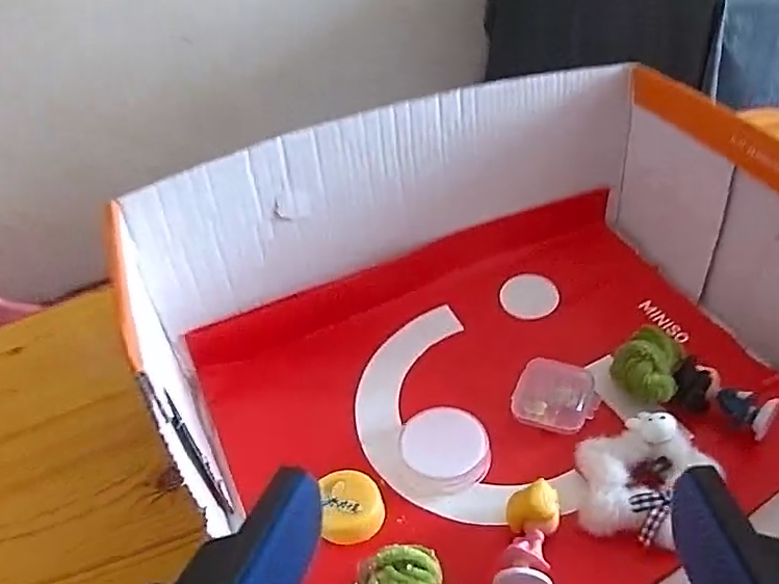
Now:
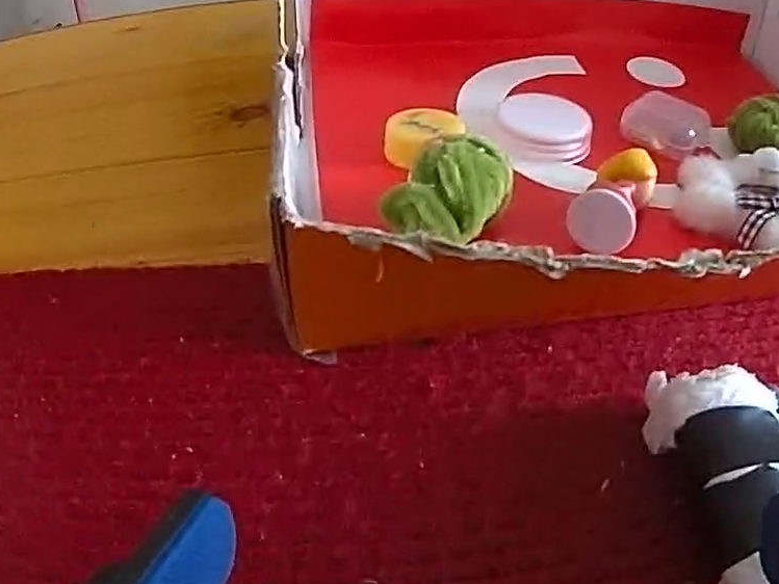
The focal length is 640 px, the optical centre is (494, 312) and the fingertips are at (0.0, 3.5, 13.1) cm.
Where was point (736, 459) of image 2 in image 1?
out of view
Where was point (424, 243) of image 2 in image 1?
out of view
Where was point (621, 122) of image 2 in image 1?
[512, 405]
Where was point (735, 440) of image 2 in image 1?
out of view
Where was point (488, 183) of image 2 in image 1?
out of view
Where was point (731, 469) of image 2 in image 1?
out of view
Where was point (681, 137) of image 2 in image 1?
[570, 409]
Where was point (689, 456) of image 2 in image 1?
out of view
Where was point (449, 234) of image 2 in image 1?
out of view
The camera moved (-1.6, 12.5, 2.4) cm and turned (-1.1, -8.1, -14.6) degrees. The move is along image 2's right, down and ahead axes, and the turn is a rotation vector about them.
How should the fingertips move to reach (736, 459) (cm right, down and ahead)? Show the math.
In image 1: out of view, so can't triangulate
Depth ≈ 13.3 cm
Right of the camera ≈ 5.4 cm
Down from the camera ≈ 3.3 cm
From the fingertips = (right, down, depth) − fingertips = (5.4, 3.3, 13.3) − (0.0, 3.5, 13.1) = (5.4, -0.2, 0.2) cm
Between the fingers? no
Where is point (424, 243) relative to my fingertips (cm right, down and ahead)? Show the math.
In image 1: out of view, so can't triangulate
Depth ≈ 13.5 cm
Right of the camera = (x − centre x) × depth / focal length = (424 − 494) × 13.5 / 640 = -1.5 cm
Down from the camera = (y − centre y) × depth / focal length = (243 − 312) × 13.5 / 640 = -1.5 cm
From the fingertips = (right, down, depth) − fingertips = (-1.5, -1.5, 13.5) − (0.0, 3.5, 13.1) = (-1.5, -5.0, 0.4) cm
Between the fingers? no
